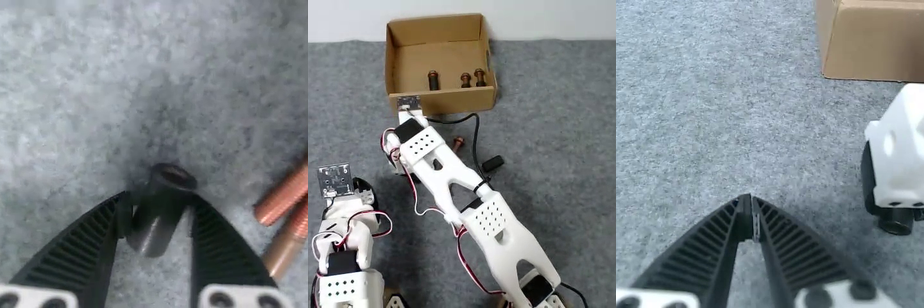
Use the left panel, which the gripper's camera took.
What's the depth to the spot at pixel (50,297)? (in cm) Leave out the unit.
7.0
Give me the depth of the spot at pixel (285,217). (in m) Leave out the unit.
0.121
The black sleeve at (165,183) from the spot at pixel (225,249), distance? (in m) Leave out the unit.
0.030
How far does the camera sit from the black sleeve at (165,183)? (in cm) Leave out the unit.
10.4
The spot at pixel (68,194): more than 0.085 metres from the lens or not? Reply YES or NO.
YES
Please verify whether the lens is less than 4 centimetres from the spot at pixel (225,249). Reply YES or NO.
NO
